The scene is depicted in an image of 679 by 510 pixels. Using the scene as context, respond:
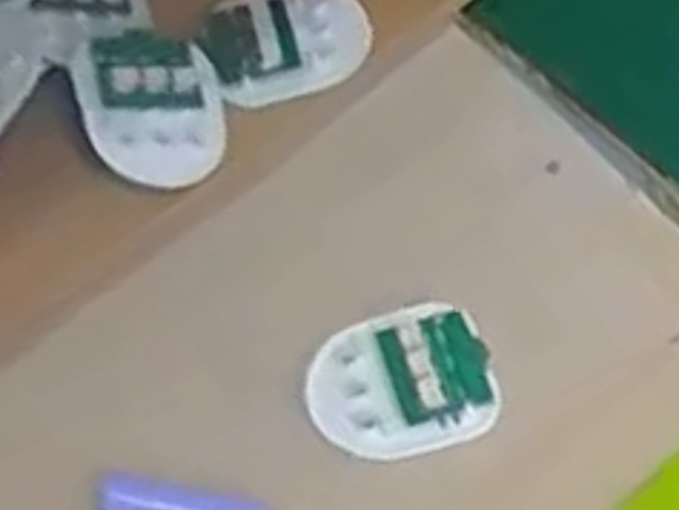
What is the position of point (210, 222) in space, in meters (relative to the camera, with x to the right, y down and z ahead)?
(-0.044, -0.011, 0.571)

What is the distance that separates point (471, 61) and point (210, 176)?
0.101 m

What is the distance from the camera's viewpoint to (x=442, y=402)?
517 mm

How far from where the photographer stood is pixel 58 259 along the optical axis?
560 millimetres

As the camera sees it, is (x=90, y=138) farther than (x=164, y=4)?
No

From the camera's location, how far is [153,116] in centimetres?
56.9

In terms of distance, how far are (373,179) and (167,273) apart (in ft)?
0.255

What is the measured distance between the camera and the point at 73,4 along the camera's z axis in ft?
1.970

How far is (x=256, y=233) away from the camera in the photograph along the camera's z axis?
563 mm

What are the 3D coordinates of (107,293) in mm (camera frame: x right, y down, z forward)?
(-77, 13, 556)

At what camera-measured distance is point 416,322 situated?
20.89 inches

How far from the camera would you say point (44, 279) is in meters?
0.556

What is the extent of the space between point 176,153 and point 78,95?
3.8 cm

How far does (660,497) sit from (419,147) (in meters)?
0.152

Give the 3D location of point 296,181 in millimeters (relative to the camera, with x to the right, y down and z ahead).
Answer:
(-15, -25, 574)

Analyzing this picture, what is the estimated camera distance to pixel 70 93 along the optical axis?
1.869 ft

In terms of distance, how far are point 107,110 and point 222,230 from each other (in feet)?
0.183

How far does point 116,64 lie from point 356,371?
13.3 cm

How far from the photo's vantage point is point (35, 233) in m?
0.563
